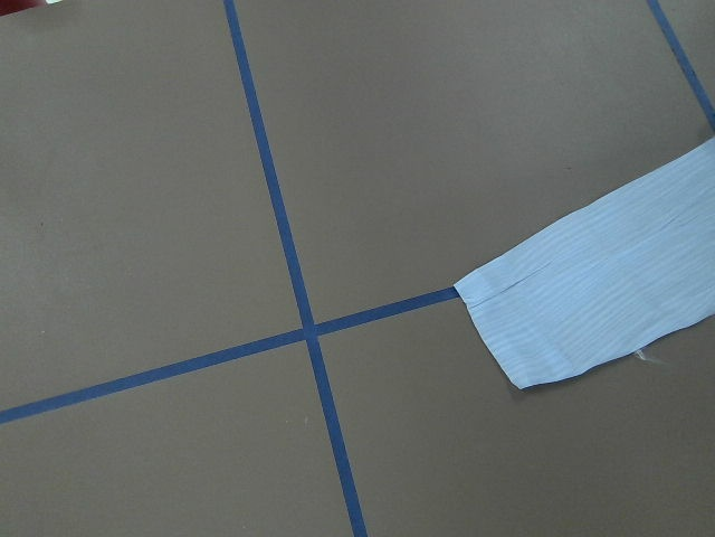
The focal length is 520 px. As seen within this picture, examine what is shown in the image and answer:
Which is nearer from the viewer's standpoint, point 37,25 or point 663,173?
point 663,173

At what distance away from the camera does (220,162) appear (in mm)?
477

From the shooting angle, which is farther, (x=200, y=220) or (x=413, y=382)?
(x=200, y=220)

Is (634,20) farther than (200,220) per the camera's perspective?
Yes

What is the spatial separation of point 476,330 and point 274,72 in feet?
1.010

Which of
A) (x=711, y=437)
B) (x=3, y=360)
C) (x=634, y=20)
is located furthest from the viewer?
(x=634, y=20)

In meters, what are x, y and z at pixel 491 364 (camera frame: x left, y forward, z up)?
(-0.108, 0.422, -0.075)

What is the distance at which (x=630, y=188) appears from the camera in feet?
1.496

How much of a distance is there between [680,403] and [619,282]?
105 millimetres

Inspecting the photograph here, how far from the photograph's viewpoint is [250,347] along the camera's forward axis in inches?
17.03

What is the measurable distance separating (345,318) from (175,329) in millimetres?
144

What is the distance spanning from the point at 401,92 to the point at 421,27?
75mm

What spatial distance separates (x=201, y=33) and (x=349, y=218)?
24.7 cm

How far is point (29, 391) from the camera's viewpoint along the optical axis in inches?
16.91

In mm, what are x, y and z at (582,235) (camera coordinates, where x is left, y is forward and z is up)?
(-193, 446, 31)

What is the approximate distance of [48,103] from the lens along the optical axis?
501 millimetres

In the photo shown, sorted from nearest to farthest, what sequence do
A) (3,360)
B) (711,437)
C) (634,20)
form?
(711,437) → (3,360) → (634,20)

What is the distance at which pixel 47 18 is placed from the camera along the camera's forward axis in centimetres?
52.7

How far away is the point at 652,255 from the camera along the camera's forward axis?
439 mm

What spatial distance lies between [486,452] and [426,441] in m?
0.047

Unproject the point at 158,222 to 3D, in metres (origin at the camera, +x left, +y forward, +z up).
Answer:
(0.179, 0.465, 0.044)

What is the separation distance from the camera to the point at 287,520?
397mm

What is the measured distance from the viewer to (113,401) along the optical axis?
0.425m
